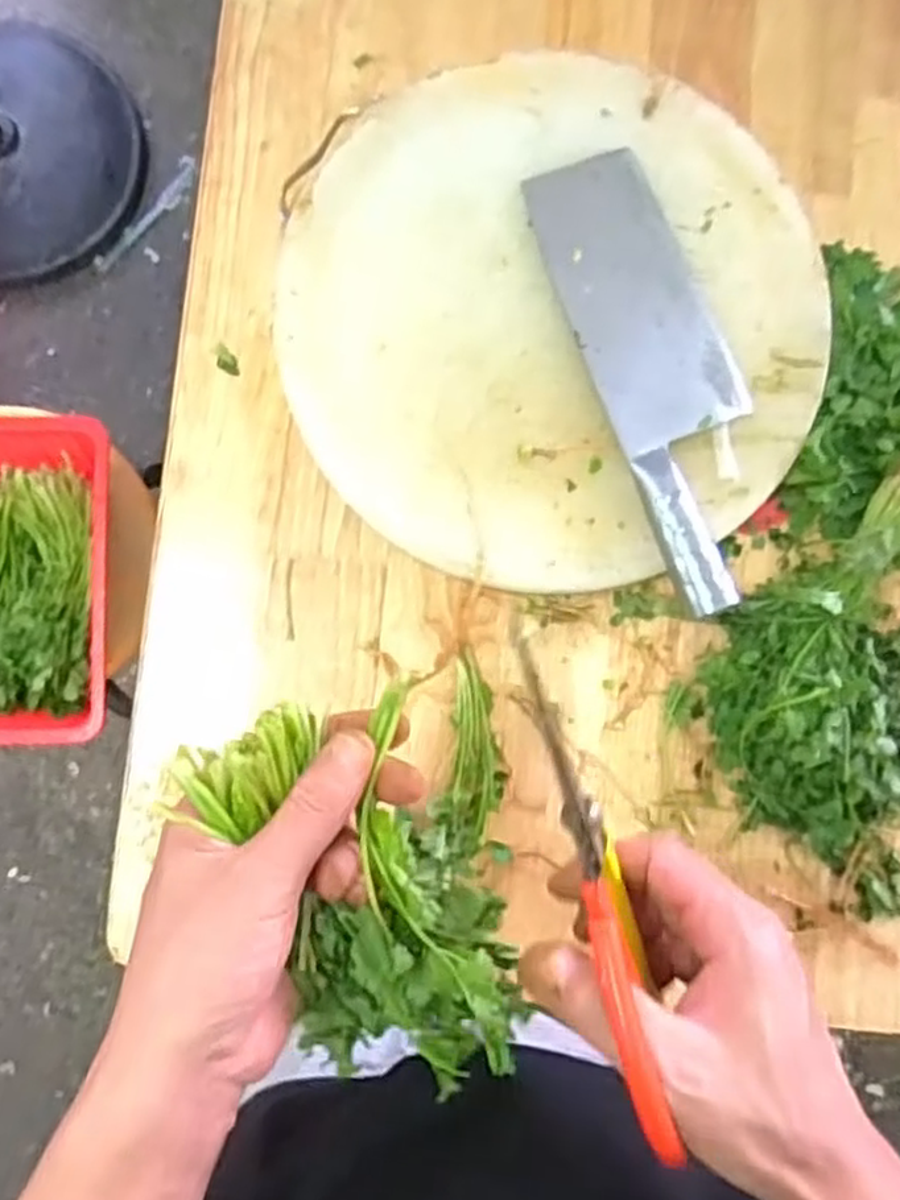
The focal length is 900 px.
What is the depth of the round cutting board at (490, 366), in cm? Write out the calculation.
Opposite edges: (273, 321), (830, 321)
Real size ≈ 38.3 cm
Apparent size = 830 − 273 = 557 px
Distance from the camera = focal length × real size / apparent size = 900 × 38.3 / 557 = 61.9 cm
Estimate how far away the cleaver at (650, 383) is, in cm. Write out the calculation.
Opposite edges: (559, 168), (738, 604)
Real size ≈ 31.1 cm
Apparent size = √((738 − 559)² + (604 − 168)²) = 471 px
Distance from the camera = focal length × real size / apparent size = 900 × 31.1 / 471 = 59.4 cm
